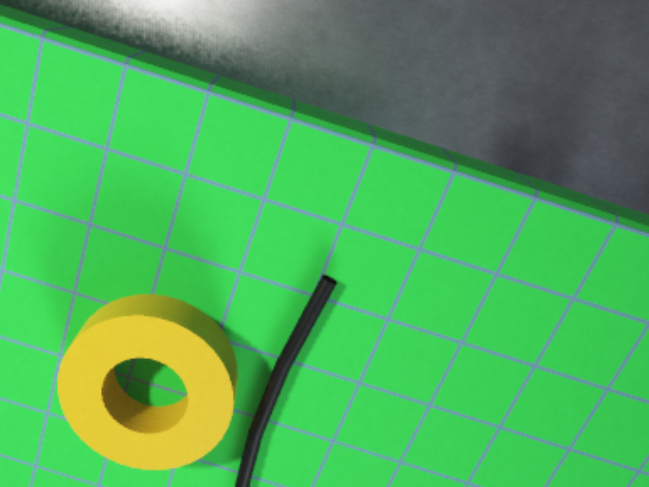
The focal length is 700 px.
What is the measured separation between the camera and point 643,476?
0.28 metres

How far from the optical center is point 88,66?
0.23 m

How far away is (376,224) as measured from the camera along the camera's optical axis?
246 mm

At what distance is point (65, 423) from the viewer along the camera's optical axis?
0.27 metres

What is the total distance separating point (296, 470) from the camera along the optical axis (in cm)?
27.8

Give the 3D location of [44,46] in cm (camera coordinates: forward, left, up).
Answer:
(22.3, 9.0, 6.4)

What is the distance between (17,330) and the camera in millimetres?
255

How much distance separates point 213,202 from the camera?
241 mm

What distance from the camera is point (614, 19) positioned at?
92.7cm

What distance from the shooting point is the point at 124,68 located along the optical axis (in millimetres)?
226
